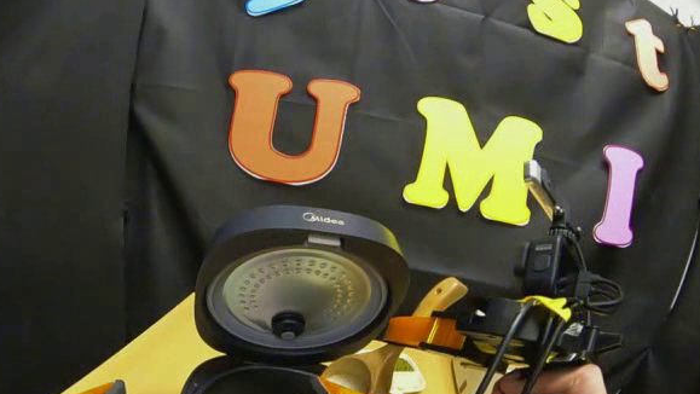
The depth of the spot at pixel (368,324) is 43.6 centimetres.
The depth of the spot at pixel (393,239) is 36.8 centimetres.
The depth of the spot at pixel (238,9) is 87.8 centimetres.
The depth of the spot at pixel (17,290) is 60.8 centimetres.
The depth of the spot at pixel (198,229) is 91.7 centimetres.
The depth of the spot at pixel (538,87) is 88.7 centimetres.
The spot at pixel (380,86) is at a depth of 90.6 centimetres.
